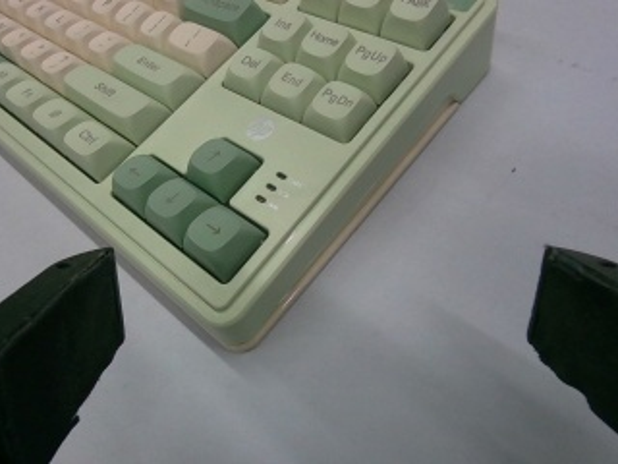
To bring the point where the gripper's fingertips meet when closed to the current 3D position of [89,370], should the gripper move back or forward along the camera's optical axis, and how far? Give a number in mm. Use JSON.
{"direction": "back", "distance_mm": 36}

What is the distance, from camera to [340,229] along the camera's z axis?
0.136 meters

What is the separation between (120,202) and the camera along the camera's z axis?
137mm

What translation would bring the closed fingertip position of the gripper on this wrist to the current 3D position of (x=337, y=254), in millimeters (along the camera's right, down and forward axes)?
(7, 1, 28)

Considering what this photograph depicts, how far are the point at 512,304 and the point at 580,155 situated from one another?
0.063 meters

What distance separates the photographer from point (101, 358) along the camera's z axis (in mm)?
80

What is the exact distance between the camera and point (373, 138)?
0.434 feet

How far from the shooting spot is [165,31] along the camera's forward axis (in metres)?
0.167

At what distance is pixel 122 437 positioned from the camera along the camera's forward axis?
11.8 cm

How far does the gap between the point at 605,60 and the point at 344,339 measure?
152 mm

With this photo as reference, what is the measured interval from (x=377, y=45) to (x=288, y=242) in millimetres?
73

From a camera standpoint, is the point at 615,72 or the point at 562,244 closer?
the point at 562,244

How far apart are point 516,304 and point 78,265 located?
11.6 cm

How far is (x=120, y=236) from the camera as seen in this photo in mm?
130

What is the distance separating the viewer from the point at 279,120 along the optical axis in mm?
140

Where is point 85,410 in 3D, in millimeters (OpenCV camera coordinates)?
(-68, 54, 123)

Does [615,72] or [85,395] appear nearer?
[85,395]

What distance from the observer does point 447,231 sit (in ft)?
0.461

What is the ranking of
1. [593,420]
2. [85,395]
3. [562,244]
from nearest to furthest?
1. [85,395]
2. [593,420]
3. [562,244]

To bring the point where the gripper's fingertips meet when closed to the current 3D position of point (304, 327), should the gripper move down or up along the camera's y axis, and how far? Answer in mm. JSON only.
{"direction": "down", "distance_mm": 23}

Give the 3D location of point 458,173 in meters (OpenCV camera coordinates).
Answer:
(0.053, -0.021, 0.152)

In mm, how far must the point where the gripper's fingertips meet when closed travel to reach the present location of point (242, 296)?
24

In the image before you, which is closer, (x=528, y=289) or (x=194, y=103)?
(x=528, y=289)

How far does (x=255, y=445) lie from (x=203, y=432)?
0.016 m

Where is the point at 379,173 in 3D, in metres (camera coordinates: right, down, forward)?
(0.023, -0.019, 0.139)

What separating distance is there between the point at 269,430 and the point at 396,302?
5.2 cm

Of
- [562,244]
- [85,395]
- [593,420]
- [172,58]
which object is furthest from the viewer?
[172,58]
